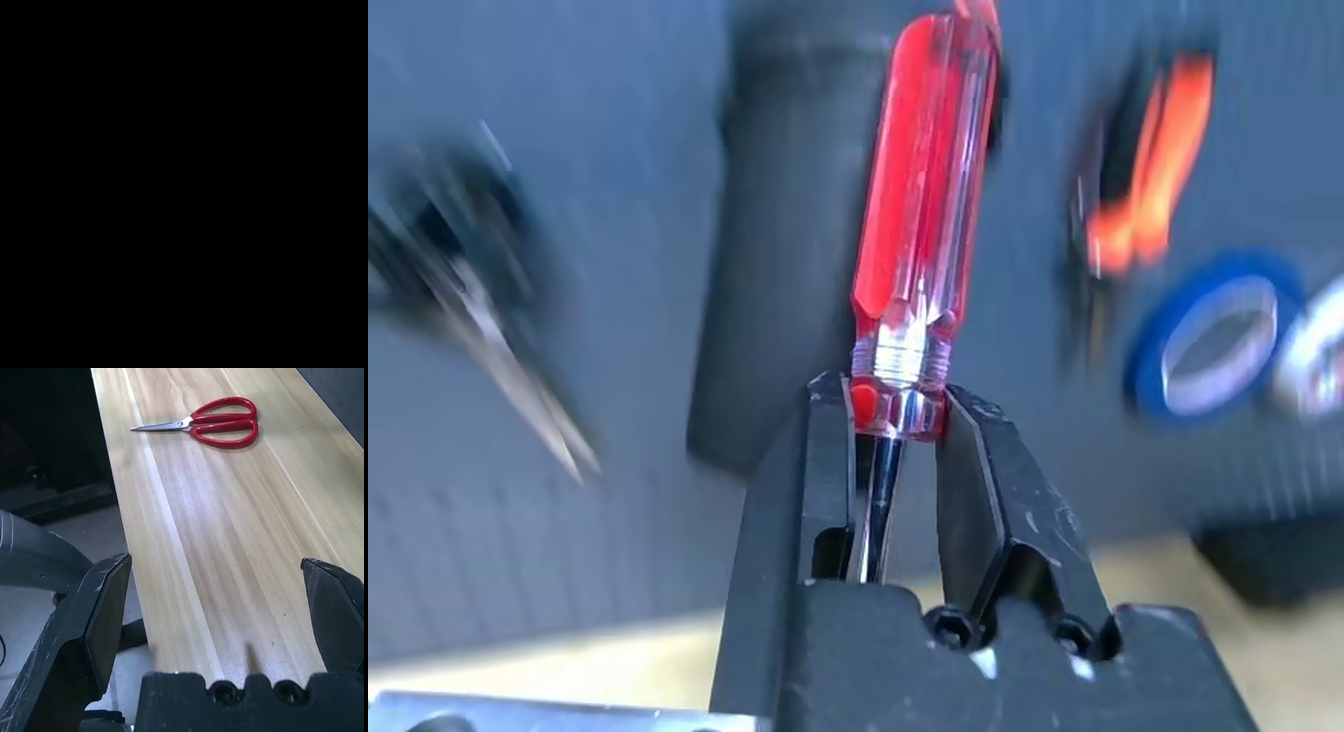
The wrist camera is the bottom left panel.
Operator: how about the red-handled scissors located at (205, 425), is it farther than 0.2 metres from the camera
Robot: yes
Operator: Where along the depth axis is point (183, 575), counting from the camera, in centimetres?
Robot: The depth is 29.3 centimetres.
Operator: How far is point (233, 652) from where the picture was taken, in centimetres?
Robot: 25.4 centimetres from the camera.
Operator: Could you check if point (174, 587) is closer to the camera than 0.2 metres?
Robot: no
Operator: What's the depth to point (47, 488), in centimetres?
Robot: Depth: 122.4 centimetres.
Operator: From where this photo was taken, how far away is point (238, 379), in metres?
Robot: 0.442 metres.
